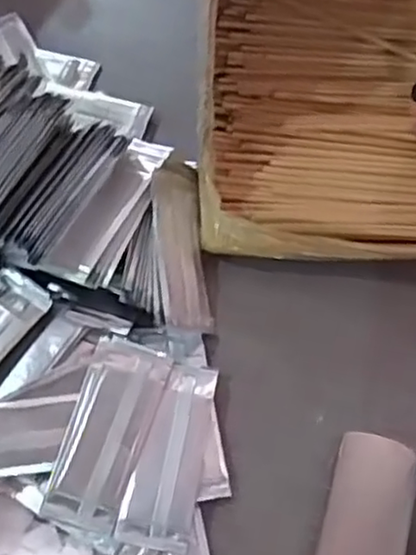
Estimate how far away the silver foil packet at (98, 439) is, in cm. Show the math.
Endpoints: (137, 345), (70, 528)
Actual size ~ 13.2 cm
Apparent size = sqrt((137 - 70)**2 + (528 - 345)**2) = 195 px
Focal length ~ 680 px
Depth = focal length * actual size / apparent size = 680 * 13.2 / 195 = 46.0 cm
